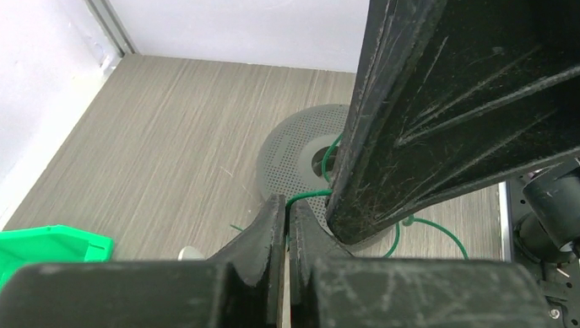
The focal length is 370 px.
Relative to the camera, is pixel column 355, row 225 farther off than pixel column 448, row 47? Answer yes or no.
yes
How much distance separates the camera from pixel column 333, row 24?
613 millimeters
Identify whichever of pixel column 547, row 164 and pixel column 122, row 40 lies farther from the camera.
pixel column 122, row 40
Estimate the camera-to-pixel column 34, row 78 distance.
610 millimeters
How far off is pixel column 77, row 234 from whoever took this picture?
463 millimeters
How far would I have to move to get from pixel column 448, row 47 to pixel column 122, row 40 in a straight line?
809 millimeters
